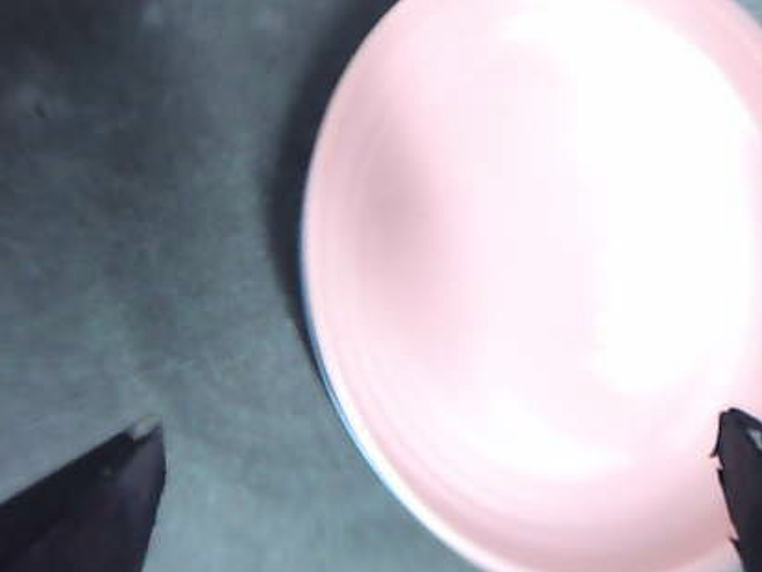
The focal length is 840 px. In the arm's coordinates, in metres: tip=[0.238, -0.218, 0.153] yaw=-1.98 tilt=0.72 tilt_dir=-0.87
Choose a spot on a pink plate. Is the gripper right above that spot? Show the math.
Pink plate: pixel (583, 236)
Where the gripper would land: (282, 457)
Offset right in the image ≈ 0.098 m
Offset up in the image ≈ 0.073 m
Image right, in the arm's axes = (cos(yaw), sin(yaw)) = (cos(-1.98), sin(-1.98)) = (-0.398, -0.917)
Image up, in the arm's axes = (-sin(yaw), cos(yaw)) = (0.917, -0.398)
Move = offset right * image right + offset up * image up = 0.098 * (-0.398, -0.917) + 0.073 * (0.917, -0.398) = (0.028, -0.119) m
Target = tip + move = (0.238, -0.218) + (0.028, -0.119) = (0.266, -0.337) m
Length of the move = sqrt(0.028^2 + (-0.119)^2) = 0.122 m
Lined up (within 0.02 m)? 0.122 >= 0.02, so no
